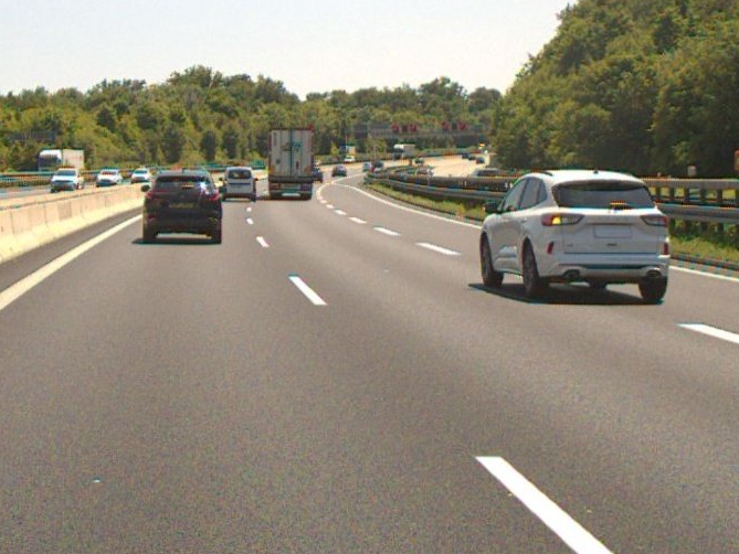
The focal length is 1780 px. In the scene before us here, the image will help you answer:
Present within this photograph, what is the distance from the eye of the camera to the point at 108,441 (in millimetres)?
10146

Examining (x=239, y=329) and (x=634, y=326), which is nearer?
(x=239, y=329)

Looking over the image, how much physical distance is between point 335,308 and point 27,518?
12.9m

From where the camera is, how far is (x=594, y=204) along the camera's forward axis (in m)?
22.3

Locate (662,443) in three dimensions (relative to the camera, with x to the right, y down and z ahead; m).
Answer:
(1.70, 0.92, 10.73)

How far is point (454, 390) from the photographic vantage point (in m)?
13.2

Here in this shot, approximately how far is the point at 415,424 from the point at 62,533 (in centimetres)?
397

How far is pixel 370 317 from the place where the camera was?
1970cm

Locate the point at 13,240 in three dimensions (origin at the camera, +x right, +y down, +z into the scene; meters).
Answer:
(-6.66, -0.65, 33.00)

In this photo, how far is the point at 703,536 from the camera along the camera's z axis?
799cm

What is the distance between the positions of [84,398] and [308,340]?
4746 mm

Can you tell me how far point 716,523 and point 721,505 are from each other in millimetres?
305

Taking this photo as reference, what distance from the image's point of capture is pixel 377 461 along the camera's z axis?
9.75 m

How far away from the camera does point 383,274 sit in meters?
28.2

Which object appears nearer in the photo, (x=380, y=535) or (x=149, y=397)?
(x=380, y=535)

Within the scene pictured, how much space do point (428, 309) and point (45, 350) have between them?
6435 millimetres

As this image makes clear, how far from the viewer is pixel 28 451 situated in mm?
9729

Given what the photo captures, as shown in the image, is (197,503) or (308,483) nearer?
(197,503)

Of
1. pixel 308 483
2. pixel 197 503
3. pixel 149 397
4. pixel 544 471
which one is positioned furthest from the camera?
pixel 149 397

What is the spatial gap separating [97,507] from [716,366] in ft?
26.6

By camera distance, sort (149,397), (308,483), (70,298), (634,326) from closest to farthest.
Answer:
(308,483) → (149,397) → (634,326) → (70,298)

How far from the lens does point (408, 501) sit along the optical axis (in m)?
8.71

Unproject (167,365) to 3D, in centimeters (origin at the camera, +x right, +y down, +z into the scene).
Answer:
(-164, 69, 1447)
